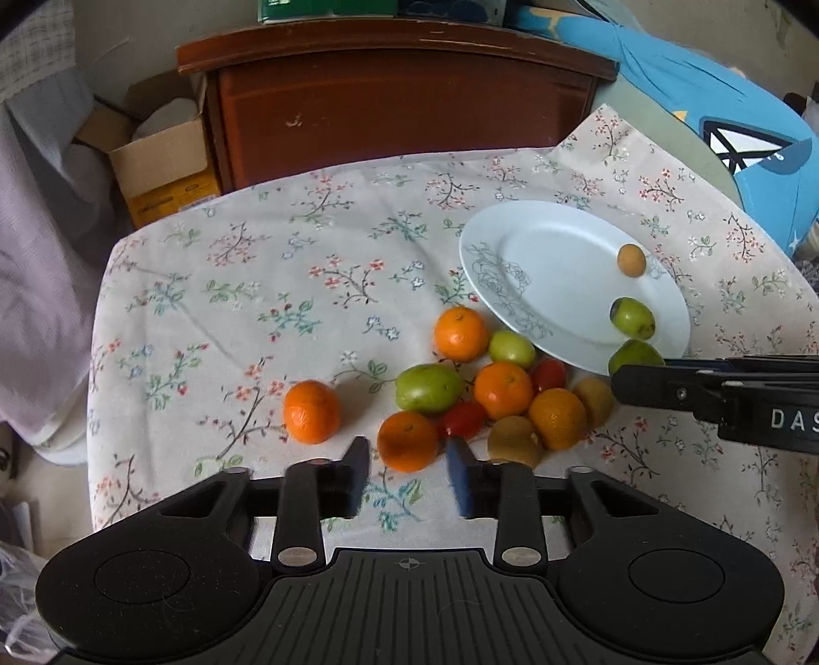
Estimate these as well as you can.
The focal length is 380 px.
the green fruit @ (425,389) depth estimate = 0.195 meters.
farther from camera (the cardboard box @ (163,172) vs the white plate) = The cardboard box.
d(the small tan round fruit @ (629,257), the white plate @ (541,264)) = 0.083 meters.
the green fruit @ (425,389) grip opening = 0.035 meters.
